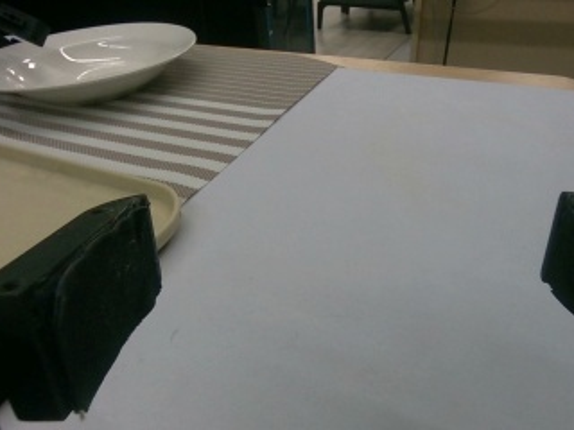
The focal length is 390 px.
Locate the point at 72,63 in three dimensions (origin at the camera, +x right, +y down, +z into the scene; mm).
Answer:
(-239, -170, 456)

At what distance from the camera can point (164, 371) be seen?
0.513 ft

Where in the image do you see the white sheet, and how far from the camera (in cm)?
(409,223), 20.9 cm

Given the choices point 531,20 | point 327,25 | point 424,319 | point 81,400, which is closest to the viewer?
point 81,400

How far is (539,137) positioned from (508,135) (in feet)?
0.069

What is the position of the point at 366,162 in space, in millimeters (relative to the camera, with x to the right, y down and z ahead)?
(55, -36, 261)

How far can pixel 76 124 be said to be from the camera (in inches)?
13.87

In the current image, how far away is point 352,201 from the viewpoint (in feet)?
0.750

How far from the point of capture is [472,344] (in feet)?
0.483

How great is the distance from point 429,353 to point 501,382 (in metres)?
0.027

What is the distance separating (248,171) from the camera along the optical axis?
268 millimetres

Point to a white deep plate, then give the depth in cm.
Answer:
(86, 54), 46.7 cm

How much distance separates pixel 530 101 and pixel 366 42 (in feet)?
9.161

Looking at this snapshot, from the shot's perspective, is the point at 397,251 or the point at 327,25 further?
the point at 327,25

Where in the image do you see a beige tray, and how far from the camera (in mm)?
(15, 199), 261 mm

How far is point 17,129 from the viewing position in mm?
353

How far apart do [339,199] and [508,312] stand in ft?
0.361

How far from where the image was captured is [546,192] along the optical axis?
8.51 inches

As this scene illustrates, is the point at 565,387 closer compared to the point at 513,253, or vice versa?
the point at 565,387

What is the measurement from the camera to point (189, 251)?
210mm
